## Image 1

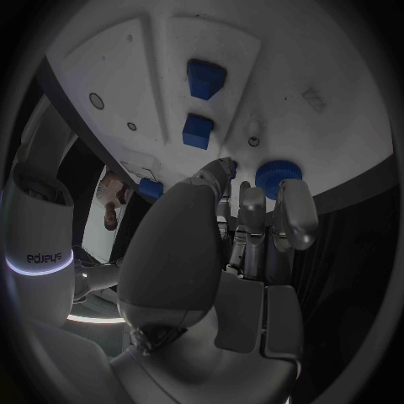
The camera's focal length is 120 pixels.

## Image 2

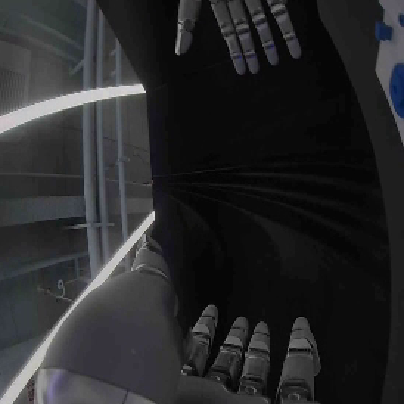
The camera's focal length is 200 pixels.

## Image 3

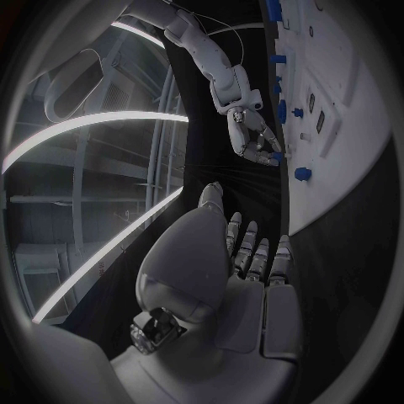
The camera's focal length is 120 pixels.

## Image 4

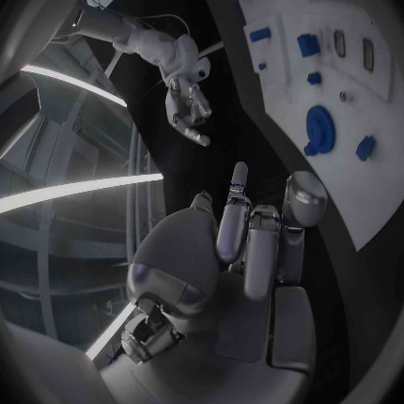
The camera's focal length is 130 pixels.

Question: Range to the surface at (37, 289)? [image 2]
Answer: It's 166.9 cm away.

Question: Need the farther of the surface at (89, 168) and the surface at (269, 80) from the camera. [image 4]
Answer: The surface at (89, 168), it's more distant.

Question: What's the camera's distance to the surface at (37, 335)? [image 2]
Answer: It's roughly 157.2 cm from the lens.

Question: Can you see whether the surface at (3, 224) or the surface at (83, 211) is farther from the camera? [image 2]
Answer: It's the surface at (83, 211).

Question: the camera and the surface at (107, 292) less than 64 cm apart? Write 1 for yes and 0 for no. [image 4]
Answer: 0

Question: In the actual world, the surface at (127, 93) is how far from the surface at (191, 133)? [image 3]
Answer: About 200.3 cm.

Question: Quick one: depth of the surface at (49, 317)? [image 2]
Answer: The depth is 173.7 cm.

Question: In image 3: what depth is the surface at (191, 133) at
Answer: 162.9 cm.

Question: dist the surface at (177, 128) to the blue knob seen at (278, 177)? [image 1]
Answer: Around 12.0 cm, point to point.

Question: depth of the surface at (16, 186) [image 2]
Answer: Looks like 153.1 cm.

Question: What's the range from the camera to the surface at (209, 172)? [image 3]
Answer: Approximately 132.6 cm.

